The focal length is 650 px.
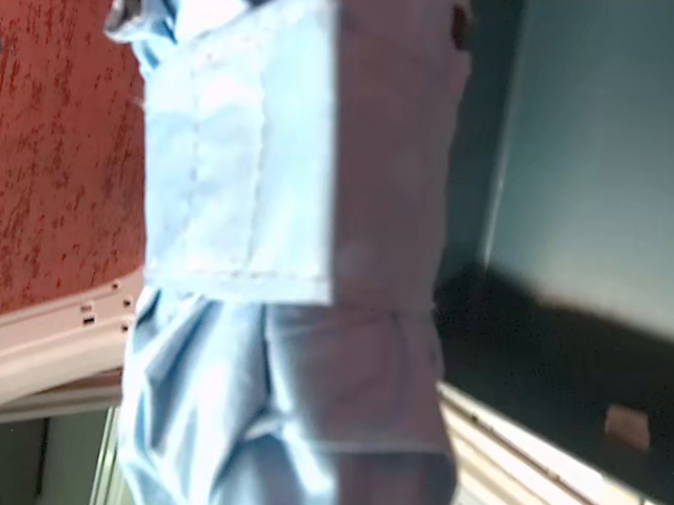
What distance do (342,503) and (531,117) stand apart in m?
0.237

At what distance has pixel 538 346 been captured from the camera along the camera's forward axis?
28.1cm

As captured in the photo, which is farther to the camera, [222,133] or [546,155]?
[546,155]

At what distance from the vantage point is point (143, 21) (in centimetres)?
8.2

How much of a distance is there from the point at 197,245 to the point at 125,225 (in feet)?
2.548

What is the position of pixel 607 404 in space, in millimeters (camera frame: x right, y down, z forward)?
(99, 51, 253)

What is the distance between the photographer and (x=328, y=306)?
73 millimetres

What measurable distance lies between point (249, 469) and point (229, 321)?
0.60 inches

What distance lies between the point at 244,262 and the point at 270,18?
0.026 metres

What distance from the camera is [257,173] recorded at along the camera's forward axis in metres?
0.074

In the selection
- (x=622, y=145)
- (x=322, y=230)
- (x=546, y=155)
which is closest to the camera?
(x=322, y=230)

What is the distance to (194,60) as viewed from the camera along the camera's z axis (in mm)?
78

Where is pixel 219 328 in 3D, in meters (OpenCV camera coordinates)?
(-0.014, 0.008, 0.076)

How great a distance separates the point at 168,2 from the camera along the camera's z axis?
0.080 meters

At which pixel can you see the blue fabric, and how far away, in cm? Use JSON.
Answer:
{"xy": [292, 133], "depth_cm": 7.1}

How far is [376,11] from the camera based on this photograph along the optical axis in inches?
2.79

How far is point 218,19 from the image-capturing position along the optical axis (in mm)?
75
